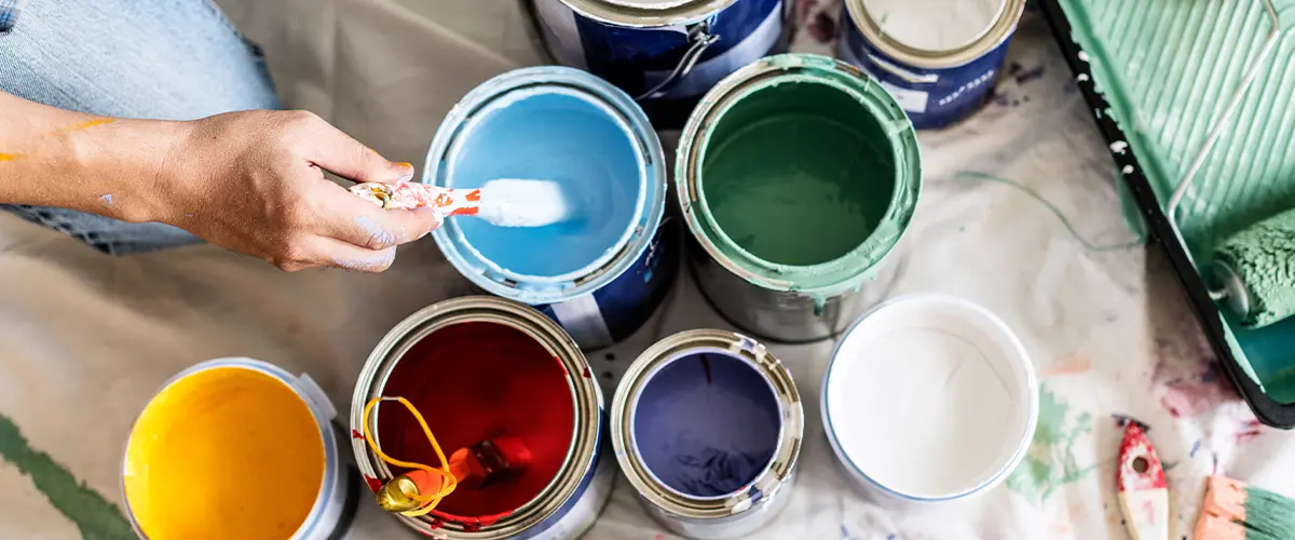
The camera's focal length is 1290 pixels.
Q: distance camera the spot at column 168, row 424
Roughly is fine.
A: The depth is 84 centimeters.
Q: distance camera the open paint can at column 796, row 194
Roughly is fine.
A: The depth is 90 centimeters.
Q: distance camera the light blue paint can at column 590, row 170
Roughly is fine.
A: The depth is 86 centimeters.
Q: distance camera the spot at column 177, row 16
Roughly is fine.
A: The depth is 86 centimeters.
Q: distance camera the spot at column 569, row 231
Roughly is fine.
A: The depth is 85 centimeters.
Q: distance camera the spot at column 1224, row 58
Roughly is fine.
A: The depth is 87 centimeters.
